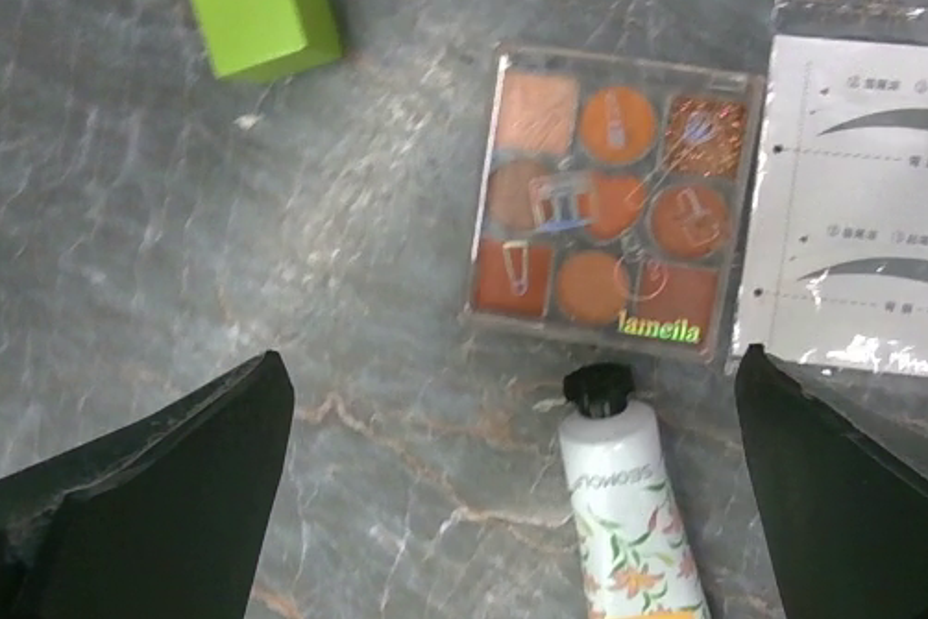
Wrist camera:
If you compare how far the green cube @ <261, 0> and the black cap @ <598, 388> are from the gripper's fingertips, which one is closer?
black cap

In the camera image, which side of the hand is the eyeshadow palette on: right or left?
right

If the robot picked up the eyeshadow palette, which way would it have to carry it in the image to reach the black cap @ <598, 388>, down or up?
down

